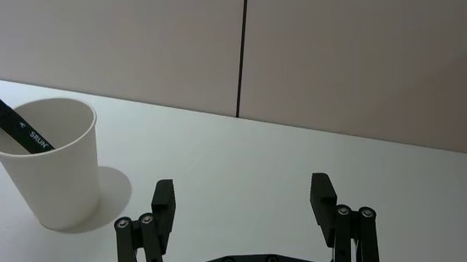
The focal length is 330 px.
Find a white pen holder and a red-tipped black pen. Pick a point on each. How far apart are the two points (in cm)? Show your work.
White pen holder: at (46, 161), depth ≈ 30.6 cm
Red-tipped black pen: at (9, 118), depth ≈ 32.3 cm
Offset in the image plane ≈ 6.1 cm
Depth offset = 32.3 − 30.6 = 1.7 cm
Distance = √(offset in the image plane² + depth offset²) = √(6.1² + 1.7²) = 6.3 cm
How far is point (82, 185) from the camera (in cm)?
34.8
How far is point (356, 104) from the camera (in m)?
0.513
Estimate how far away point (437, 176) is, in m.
0.477
